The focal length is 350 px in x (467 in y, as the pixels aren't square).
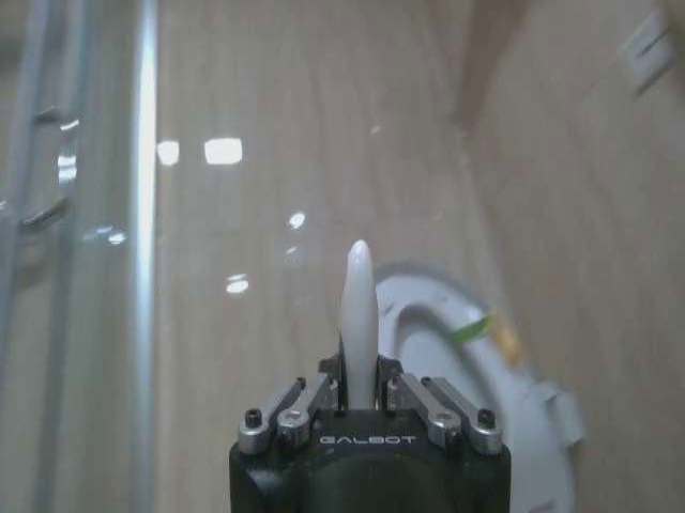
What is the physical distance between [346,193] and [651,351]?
852mm

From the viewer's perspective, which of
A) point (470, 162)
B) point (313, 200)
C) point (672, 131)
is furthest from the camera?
point (470, 162)

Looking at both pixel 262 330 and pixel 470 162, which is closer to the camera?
pixel 262 330

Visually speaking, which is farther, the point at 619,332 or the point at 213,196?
the point at 213,196

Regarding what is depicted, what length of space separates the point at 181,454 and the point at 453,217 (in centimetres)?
100.2

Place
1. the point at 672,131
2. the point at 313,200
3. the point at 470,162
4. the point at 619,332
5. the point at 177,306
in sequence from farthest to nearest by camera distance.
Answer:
the point at 470,162
the point at 313,200
the point at 177,306
the point at 619,332
the point at 672,131

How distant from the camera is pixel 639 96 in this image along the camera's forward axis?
0.73 metres

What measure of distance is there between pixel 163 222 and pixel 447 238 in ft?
2.98

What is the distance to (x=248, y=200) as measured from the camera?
1.09 meters

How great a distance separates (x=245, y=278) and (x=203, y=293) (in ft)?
0.39

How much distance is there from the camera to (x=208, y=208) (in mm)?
1050

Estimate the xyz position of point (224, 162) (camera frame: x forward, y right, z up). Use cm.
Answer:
(111.1, -38.3, 23.9)

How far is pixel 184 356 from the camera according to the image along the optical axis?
0.93 metres

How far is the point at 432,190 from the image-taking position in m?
1.26

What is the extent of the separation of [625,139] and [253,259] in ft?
3.16

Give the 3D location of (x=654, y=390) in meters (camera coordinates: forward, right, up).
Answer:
(0.753, 0.684, -0.211)

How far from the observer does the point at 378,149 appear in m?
1.27

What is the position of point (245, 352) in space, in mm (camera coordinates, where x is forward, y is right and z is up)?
(965, -273, -187)

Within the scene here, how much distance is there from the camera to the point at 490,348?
2.389ft

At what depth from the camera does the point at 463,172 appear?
1307mm

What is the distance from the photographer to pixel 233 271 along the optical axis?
1014 mm

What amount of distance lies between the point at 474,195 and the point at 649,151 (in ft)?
1.89

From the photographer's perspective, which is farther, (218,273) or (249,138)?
(249,138)
